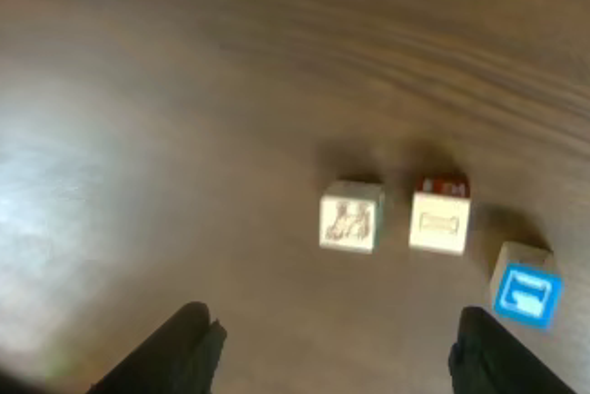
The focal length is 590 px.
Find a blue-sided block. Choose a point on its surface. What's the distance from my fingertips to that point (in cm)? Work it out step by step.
Where the fingertips would meet: at (329, 336), depth ≈ 9.5 cm
Blue-sided block: at (531, 285), depth ≈ 30.8 cm
Ahead = object depth - fingertip depth = 30.8 - 9.5 = 21.3 cm
Right of the fingertips ≈ 10.5 cm
Down from the fingertips ≈ 5.2 cm
Distance = √(ahead² + right² + down²) = √(21.3² + 10.5² + 5.2²) = 24.3 cm
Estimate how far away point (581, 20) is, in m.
0.30
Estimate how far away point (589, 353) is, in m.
0.34
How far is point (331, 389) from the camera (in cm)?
38.9
